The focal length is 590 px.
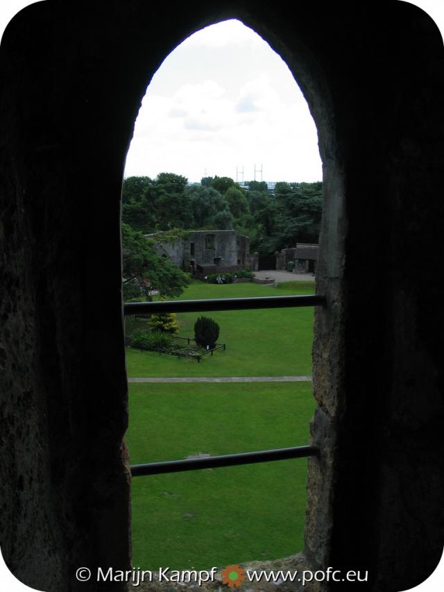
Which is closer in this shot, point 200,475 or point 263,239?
point 200,475

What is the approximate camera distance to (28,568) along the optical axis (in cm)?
152

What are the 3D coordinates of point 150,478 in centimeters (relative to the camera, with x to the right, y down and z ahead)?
(-85, 216, 695)

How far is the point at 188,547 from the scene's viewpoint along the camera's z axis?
5.29 meters

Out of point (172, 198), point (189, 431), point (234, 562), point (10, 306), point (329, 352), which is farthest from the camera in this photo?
point (172, 198)

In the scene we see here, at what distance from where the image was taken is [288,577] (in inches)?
68.6

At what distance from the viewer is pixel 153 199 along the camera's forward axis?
21.5 metres

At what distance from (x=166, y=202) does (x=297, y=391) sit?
12.5 meters

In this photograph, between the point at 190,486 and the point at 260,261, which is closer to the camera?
the point at 190,486

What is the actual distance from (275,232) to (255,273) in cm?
207

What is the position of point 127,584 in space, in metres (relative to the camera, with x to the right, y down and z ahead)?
(-0.25, 0.77, 1.57)

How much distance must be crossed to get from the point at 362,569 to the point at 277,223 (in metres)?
23.5

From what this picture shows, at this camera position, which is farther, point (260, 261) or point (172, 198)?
point (260, 261)

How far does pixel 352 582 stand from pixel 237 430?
7.02 metres

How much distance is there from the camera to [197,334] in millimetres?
14297

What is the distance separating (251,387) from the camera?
1086 cm

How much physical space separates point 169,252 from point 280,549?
57.9ft

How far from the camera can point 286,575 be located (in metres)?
1.75

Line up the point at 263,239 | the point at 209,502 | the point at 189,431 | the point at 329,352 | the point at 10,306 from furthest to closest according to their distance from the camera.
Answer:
the point at 263,239, the point at 189,431, the point at 209,502, the point at 329,352, the point at 10,306

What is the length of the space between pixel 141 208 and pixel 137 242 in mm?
5327

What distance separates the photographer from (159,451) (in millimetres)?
7836

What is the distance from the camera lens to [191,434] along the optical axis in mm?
8547

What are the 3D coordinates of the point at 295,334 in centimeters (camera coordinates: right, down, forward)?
(195, 102, 1570)
